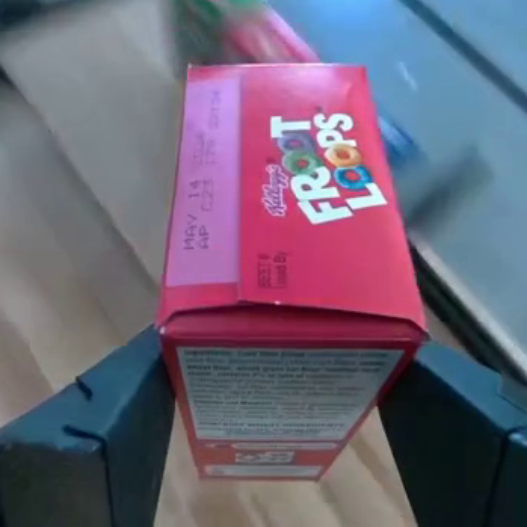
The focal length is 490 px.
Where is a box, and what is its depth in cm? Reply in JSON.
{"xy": [292, 314], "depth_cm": 7.6}
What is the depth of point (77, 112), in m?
0.479
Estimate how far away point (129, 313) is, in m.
0.440
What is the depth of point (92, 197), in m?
0.489
